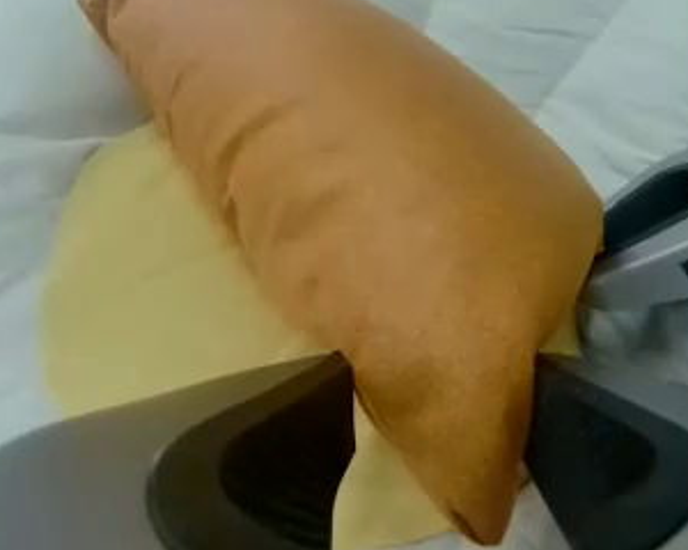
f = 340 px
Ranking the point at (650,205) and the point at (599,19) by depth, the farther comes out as the point at (599,19).
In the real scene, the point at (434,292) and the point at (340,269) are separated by 3.1 centimetres, point to point.
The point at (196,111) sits 14.5 centimetres from the camera.
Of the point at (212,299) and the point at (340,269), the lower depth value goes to the point at (340,269).
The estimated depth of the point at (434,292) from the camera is 9.4 centimetres.
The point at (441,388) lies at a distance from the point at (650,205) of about 17.1 centimetres.
